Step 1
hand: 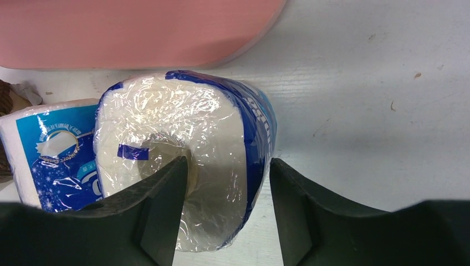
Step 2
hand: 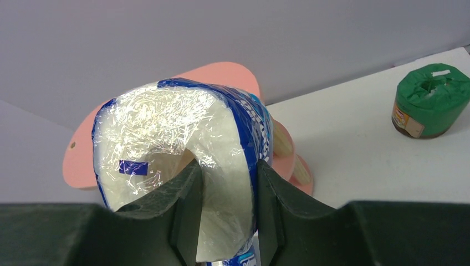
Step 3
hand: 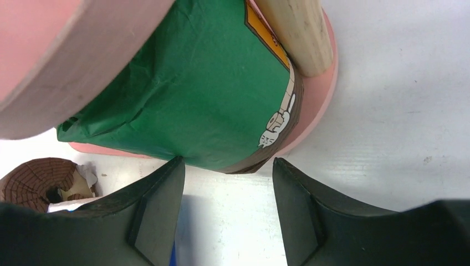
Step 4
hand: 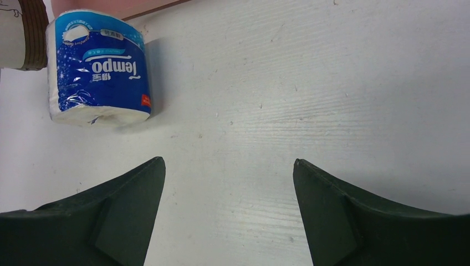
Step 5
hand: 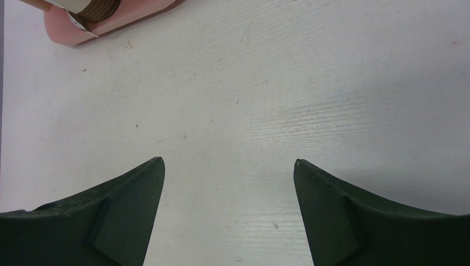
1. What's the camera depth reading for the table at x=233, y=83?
27 cm
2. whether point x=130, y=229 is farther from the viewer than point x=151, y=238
no
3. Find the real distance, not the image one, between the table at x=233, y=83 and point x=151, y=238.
23 cm
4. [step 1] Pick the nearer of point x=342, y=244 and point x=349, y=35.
point x=342, y=244
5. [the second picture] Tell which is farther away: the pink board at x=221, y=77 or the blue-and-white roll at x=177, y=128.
the pink board
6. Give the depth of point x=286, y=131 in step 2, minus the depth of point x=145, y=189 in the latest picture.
33 cm
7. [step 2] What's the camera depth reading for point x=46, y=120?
77 cm
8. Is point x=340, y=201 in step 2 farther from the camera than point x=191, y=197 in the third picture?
yes
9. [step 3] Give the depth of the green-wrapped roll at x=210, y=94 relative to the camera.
11 cm
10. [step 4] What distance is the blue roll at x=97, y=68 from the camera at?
25 cm
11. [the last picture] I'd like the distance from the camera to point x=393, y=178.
18 cm
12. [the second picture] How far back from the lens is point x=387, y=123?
56 cm
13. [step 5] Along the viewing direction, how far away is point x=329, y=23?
22 cm
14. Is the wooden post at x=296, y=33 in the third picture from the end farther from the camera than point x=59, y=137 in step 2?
no
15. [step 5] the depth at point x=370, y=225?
7 cm
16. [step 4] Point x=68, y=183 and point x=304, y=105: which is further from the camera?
point x=68, y=183
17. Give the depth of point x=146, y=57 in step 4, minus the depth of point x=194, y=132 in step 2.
21 cm
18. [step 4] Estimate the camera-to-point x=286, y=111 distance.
23 cm
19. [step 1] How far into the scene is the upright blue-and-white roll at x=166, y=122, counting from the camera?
13 cm
